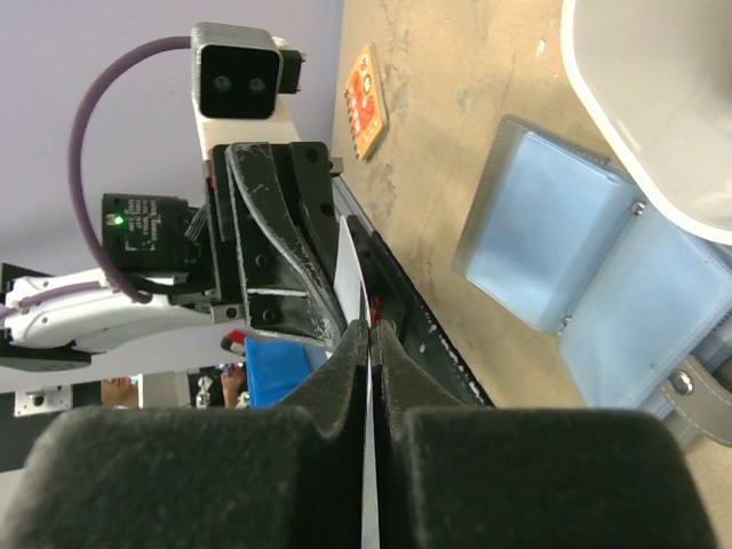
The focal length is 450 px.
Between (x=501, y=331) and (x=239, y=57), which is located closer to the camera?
(x=239, y=57)

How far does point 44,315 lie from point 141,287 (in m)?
0.182

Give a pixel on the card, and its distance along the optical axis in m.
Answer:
(352, 276), 0.185 m

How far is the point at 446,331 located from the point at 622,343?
0.200 meters

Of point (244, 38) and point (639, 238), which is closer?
point (639, 238)

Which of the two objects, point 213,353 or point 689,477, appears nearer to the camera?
point 689,477

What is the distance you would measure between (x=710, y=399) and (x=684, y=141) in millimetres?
94

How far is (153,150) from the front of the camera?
2.101 ft

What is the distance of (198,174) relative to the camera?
2.228 ft

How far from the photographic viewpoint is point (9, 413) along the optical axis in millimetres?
1096

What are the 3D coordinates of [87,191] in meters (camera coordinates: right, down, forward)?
(-0.416, -0.129, 0.646)

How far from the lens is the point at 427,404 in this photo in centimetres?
8.1

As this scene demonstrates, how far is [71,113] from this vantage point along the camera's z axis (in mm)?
584

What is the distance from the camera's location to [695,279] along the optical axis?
0.162 metres

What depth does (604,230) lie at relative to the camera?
0.208 metres

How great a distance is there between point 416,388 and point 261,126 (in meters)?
0.212

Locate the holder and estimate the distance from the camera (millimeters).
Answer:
[572,269], 225 millimeters

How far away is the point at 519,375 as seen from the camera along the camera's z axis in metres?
0.298

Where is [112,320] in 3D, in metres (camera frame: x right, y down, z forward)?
(-0.243, 0.037, 0.415)
